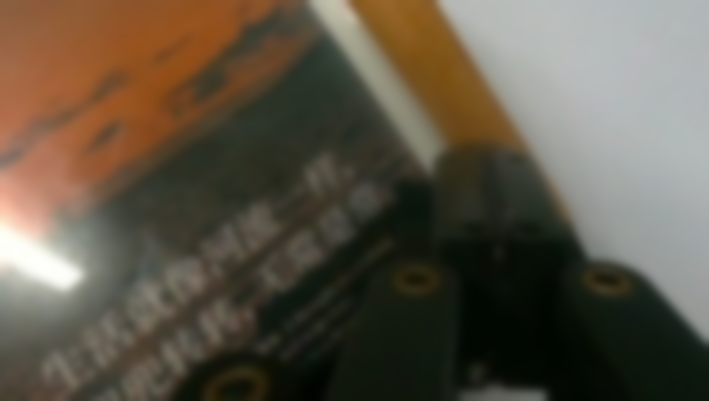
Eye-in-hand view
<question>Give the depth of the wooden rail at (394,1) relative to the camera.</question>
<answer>about 129 millimetres</answer>
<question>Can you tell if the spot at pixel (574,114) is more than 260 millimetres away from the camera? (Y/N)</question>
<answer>N</answer>
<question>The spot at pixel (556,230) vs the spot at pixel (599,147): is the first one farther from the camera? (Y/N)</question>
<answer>N</answer>
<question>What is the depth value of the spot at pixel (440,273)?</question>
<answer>about 73 millimetres</answer>
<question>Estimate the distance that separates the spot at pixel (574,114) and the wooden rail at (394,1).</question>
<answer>about 59 millimetres</answer>
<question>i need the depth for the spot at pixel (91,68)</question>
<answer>about 120 millimetres</answer>
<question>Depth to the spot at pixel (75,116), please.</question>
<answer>about 117 millimetres</answer>
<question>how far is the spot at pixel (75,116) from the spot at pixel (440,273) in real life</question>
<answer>about 83 millimetres</answer>
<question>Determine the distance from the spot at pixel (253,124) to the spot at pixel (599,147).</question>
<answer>about 89 millimetres</answer>
